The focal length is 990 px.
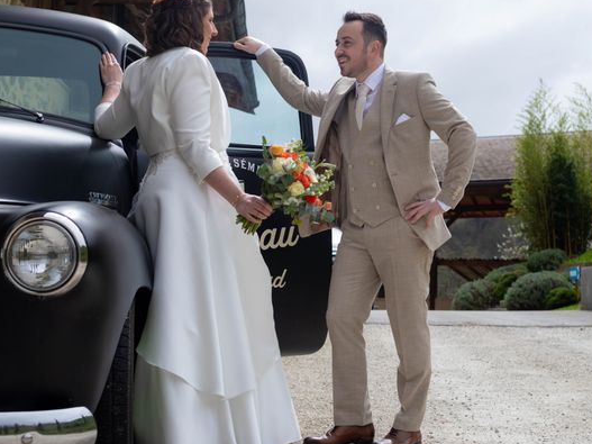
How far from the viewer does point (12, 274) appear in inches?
107

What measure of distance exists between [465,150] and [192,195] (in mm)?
1254

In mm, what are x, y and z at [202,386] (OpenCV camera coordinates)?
(-314, 552, 3343)

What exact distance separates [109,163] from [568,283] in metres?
17.8

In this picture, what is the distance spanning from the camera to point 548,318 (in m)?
13.3

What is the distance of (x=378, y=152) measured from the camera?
419cm

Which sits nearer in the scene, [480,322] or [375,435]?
[375,435]

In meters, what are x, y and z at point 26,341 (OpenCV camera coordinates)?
(-0.74, 0.33, 2.73)

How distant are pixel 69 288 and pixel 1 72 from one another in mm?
1495

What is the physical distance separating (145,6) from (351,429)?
8.06 m

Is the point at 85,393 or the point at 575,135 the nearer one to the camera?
the point at 85,393

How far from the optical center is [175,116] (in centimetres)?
353

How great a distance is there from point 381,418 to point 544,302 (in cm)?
1577

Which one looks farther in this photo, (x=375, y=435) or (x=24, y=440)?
(x=375, y=435)

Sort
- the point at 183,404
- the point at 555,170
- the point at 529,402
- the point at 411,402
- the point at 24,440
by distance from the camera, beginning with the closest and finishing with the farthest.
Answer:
1. the point at 24,440
2. the point at 183,404
3. the point at 411,402
4. the point at 529,402
5. the point at 555,170

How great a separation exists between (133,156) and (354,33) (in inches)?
43.1

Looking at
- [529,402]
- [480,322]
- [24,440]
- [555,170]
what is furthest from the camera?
[555,170]

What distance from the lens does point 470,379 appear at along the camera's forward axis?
677 cm

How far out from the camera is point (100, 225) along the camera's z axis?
9.40 ft

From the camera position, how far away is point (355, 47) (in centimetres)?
426

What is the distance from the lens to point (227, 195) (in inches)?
136

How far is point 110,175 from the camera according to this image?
143 inches

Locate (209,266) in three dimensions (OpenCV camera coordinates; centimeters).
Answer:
(-30, 16, 346)
